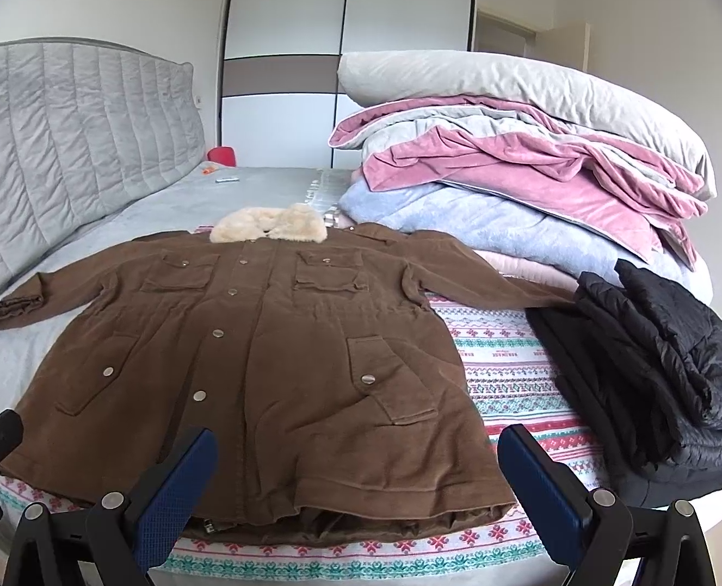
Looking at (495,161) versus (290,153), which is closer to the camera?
(495,161)

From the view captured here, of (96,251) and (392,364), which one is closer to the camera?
(392,364)

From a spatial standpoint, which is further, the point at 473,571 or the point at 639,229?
the point at 639,229

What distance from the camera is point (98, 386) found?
27.3 cm

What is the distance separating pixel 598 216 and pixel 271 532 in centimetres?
72.1

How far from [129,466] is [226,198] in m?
0.969

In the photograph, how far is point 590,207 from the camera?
0.538 m

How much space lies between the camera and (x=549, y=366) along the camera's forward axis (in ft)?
1.368

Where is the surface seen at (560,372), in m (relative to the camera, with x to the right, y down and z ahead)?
(0.283, 0.104, 0.404)

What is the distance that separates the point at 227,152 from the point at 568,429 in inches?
92.24

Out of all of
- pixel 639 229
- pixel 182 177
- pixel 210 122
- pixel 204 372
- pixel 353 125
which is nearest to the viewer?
pixel 204 372

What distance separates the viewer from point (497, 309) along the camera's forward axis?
1.746ft

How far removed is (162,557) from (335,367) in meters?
0.292

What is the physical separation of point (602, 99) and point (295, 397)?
80.2 centimetres

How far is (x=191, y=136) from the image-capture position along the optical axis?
1.401m

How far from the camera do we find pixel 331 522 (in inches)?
8.06

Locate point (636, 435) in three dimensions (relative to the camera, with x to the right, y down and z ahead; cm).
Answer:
(30.7, 14.5, 25.1)

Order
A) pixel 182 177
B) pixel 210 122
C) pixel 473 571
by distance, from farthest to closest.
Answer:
pixel 210 122 > pixel 182 177 > pixel 473 571

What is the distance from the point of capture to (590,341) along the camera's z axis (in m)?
0.376

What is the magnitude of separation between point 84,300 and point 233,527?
0.485 meters

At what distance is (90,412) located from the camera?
0.239 meters

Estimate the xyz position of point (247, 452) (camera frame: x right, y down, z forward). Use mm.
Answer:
(-95, 130, 243)

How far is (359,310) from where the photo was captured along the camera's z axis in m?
0.457
